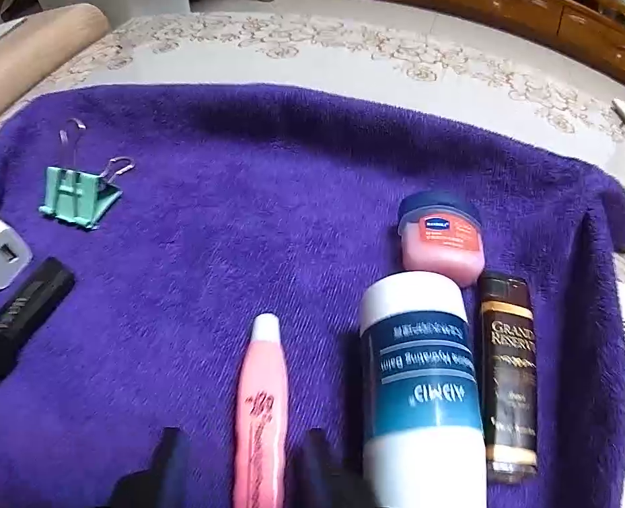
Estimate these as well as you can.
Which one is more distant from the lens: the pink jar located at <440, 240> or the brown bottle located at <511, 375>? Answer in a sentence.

The farther one is the pink jar.

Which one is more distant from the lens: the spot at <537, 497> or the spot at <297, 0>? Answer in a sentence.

The farther one is the spot at <297, 0>.

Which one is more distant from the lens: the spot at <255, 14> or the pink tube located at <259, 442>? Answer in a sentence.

The farther one is the spot at <255, 14>.

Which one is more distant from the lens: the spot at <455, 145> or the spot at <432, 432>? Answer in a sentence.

The farther one is the spot at <455, 145>.

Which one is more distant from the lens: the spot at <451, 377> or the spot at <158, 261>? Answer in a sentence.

The farther one is the spot at <158, 261>.

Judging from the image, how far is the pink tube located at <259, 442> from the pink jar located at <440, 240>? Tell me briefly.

Close to 9.7 cm.

